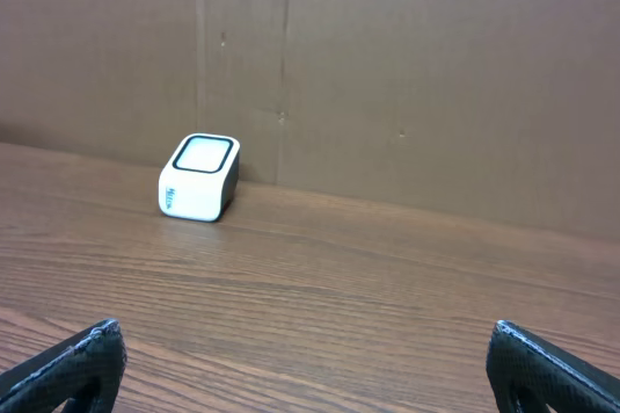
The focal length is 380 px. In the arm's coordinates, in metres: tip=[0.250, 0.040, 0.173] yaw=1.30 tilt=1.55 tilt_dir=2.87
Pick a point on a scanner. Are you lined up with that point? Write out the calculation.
Scanner: at (201, 179)
Going straight down, the gripper lands: below the picture
Gap right in the picture ~ -0.131 m
Gap up in the picture ~ 0.396 m
Picture right, in the arm's axes = (cos(yaw), sin(yaw)) = (cos(1.30), sin(1.30)) = (0.267, 0.964)
Picture up, in the arm's axes = (-sin(yaw), cos(yaw)) = (-0.964, 0.267)
Move = gap right * picture right + gap up * picture up = -0.131 * (0.267, 0.964) + 0.396 * (-0.964, 0.267) = (-0.417, -0.021) m
New position = tip + move = (0.250, 0.040) + (-0.417, -0.021) = (-0.167, 0.019) m
Length of the move = sqrt((-0.417)**2 + (-0.021)**2) = 0.418 m
Lined up (within 0.02 m)? 0.418 >= 0.02, so no
